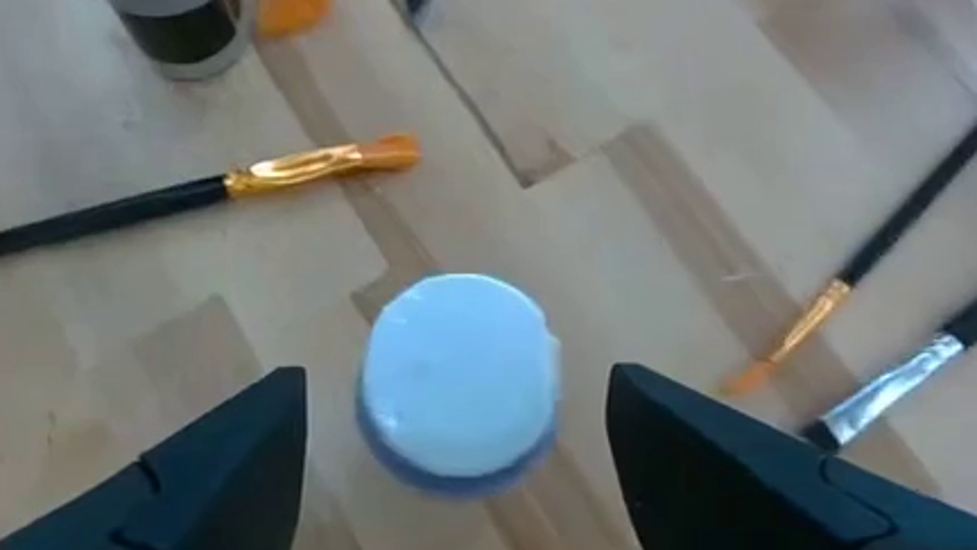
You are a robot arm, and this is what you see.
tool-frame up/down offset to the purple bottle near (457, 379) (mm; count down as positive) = -10
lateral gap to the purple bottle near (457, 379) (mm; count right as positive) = -4
